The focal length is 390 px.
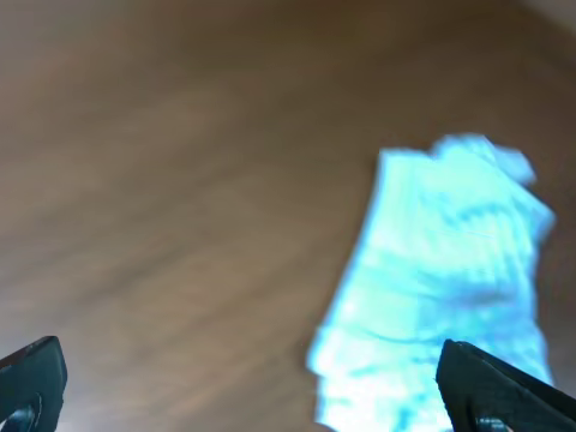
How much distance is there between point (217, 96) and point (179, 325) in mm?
213

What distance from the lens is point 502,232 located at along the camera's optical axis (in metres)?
0.309

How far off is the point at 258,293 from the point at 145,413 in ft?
0.361

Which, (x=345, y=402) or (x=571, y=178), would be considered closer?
(x=345, y=402)

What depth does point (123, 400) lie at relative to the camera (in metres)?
0.256

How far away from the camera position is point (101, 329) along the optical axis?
0.904 ft

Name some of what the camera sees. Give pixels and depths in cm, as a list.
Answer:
- clothes (444, 282): 29.2 cm

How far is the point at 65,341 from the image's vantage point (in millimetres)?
272

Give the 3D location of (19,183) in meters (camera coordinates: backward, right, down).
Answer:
(-0.327, -0.238, -0.029)

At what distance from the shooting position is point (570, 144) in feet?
1.124

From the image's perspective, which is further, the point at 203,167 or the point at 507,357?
the point at 203,167

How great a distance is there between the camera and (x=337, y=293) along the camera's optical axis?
28.8 centimetres

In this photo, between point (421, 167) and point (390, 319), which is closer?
point (390, 319)

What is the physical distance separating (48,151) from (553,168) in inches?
17.26

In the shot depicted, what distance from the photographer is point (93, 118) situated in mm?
357

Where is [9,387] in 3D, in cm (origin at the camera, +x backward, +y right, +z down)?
(-6.9, -5.3, 3.2)

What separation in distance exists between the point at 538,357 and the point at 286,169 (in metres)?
0.224

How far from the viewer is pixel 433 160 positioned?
1.103ft
